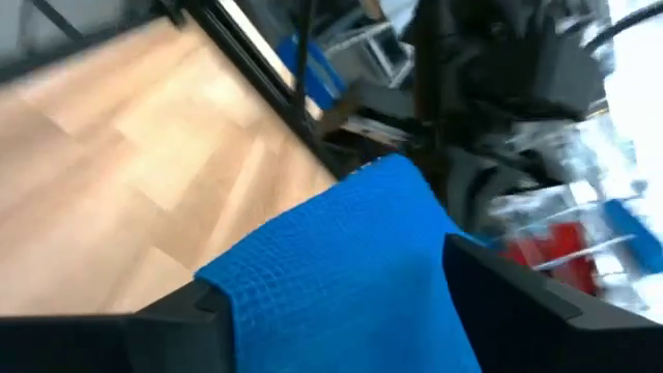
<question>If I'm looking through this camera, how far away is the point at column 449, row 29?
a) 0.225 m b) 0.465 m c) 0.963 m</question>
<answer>a</answer>
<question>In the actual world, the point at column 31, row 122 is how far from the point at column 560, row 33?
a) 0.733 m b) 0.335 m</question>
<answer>b</answer>
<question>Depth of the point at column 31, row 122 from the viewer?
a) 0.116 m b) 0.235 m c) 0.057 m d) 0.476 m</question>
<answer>b</answer>
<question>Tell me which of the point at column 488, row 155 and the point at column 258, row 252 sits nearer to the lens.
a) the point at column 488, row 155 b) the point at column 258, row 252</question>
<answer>b</answer>
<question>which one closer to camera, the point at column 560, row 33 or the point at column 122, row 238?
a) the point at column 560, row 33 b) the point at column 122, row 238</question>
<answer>a</answer>
